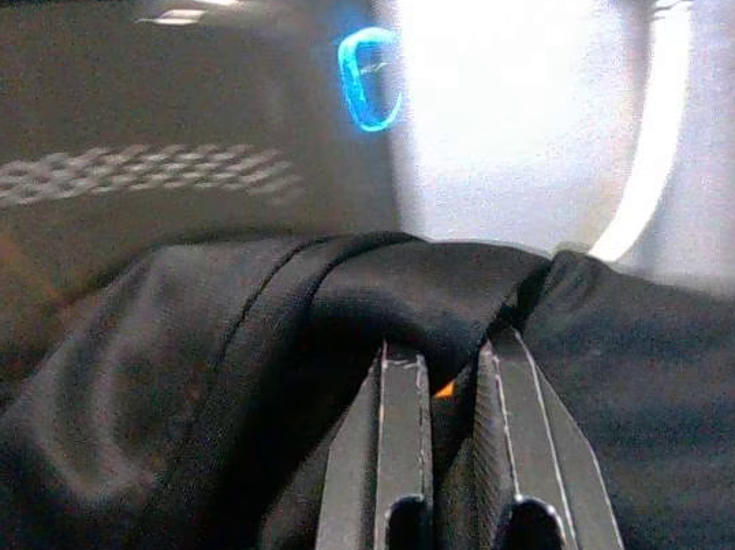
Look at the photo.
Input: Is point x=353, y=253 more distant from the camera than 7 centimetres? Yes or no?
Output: Yes
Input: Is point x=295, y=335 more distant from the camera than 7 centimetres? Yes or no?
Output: Yes
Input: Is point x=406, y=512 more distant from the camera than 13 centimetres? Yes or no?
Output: No
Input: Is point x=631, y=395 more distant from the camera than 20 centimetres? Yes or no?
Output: No
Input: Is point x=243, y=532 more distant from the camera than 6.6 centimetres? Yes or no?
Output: Yes
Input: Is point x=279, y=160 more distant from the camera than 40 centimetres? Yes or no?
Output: No
